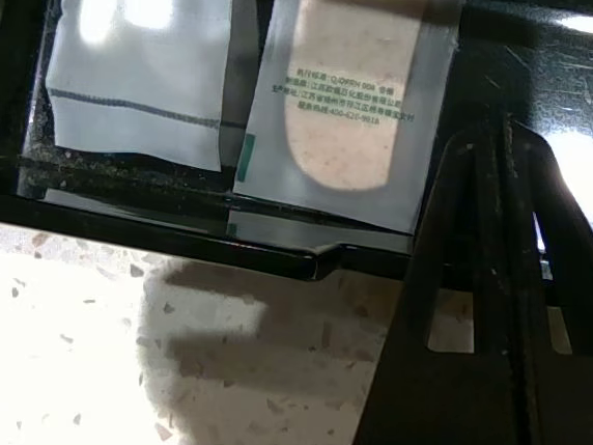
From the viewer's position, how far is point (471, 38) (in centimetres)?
14.2

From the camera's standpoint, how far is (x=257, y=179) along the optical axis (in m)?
0.152

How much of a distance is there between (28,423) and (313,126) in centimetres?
10.0

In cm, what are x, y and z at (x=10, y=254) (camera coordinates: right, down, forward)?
(-6.6, 0.7, 17.8)

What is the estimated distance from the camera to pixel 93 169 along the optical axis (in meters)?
0.164

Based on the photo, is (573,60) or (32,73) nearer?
(573,60)

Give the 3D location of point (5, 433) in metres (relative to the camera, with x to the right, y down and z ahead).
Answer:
(-0.066, 0.049, 0.180)

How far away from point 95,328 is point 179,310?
0.021 m

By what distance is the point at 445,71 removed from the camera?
0.451 feet

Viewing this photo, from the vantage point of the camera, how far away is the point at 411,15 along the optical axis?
0.135 meters

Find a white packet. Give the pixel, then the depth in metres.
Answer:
(140, 5), 0.141 metres

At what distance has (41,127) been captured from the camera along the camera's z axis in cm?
16.6

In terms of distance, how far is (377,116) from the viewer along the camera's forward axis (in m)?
0.141

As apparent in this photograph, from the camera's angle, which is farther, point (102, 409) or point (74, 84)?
point (102, 409)

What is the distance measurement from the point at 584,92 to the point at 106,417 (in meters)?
0.133

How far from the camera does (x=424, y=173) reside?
14.2 centimetres
